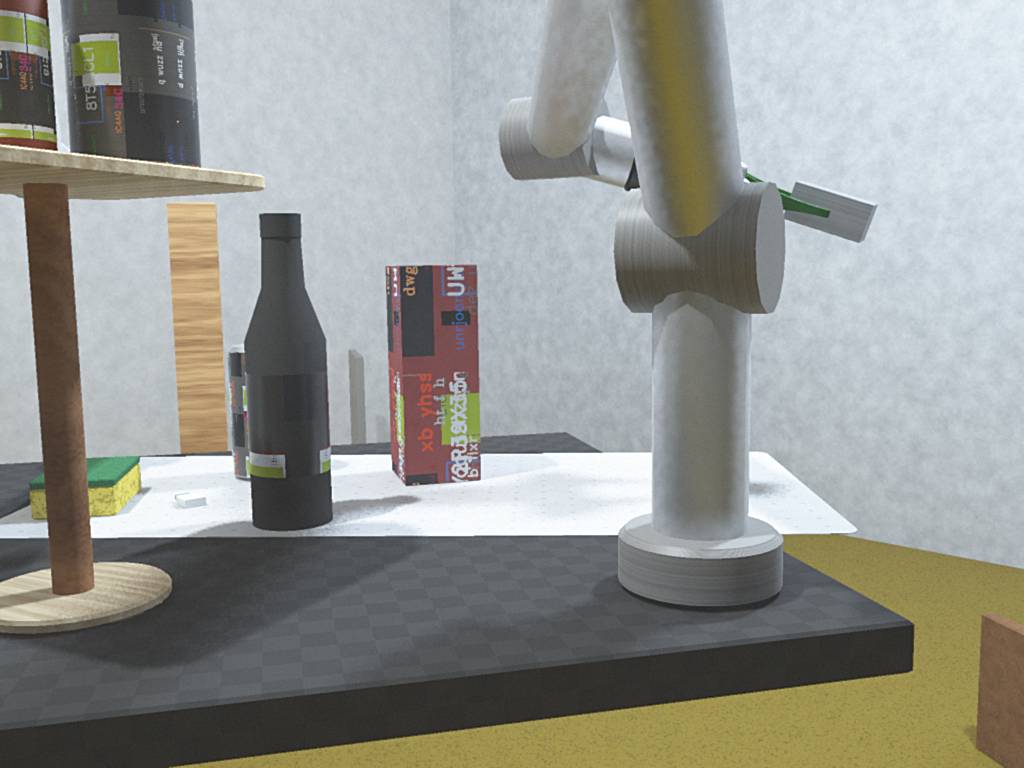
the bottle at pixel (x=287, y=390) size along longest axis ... 230 millimetres.
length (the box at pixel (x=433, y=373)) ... 191 millimetres.
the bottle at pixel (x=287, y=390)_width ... 59 millimetres.
